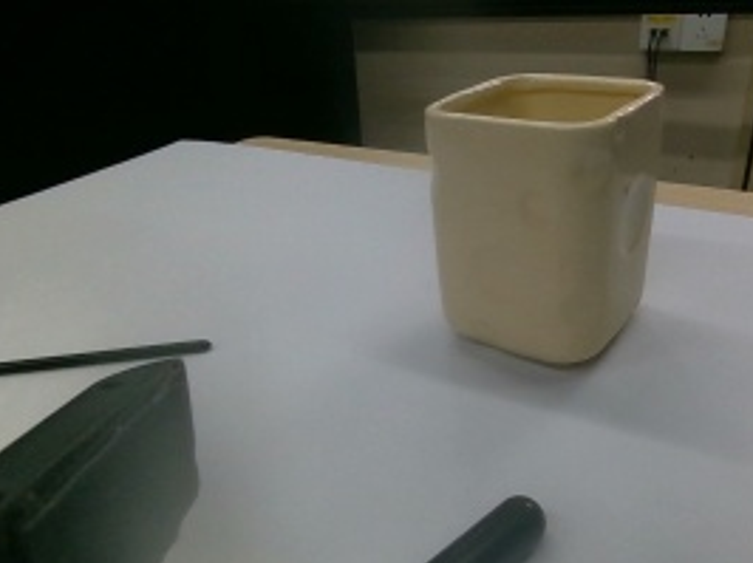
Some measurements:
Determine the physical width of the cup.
I'd say 9.4 centimetres.
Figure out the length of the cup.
Around 13.4 centimetres long.
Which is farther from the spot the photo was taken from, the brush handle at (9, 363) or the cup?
The brush handle is the more distant one.
